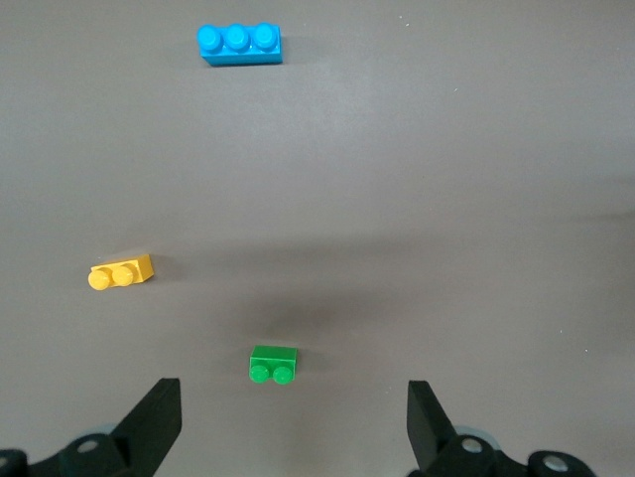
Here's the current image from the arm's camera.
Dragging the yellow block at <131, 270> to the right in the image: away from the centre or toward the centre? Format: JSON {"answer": "toward the centre"}
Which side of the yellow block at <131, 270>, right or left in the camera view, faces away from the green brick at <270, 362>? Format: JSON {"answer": "left"}
